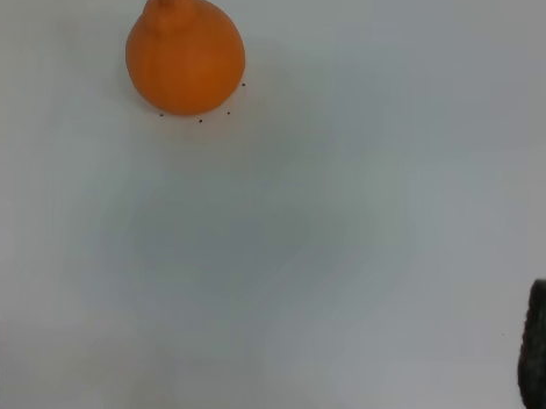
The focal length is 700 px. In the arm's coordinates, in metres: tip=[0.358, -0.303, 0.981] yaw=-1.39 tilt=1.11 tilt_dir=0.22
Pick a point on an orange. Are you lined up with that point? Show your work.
Orange: pixel (186, 57)
Where the gripper would land, going straight down: below the picture
Gap right in the picture ≈ -0.043 m
Gap up in the picture ≈ 0.291 m
Picture right, in the arm's axes = (cos(yaw), sin(yaw)) = (cos(-1.39), sin(-1.39)) = (0.180, -0.984)
Picture up, in the arm's axes = (-sin(yaw), cos(yaw)) = (0.984, 0.180)
Move = gap right * picture right + gap up * picture up = -0.043 * (0.180, -0.984) + 0.291 * (0.984, 0.180) = (0.279, 0.095) m
Goal = tip + move = (0.358, -0.303) + (0.279, 0.095) = (0.637, -0.208) m
Length of the move = sqrt(0.279^2 + 0.095^2) = 0.295 m
Lined up (within 0.02 m)? 0.295 >= 0.02, so no
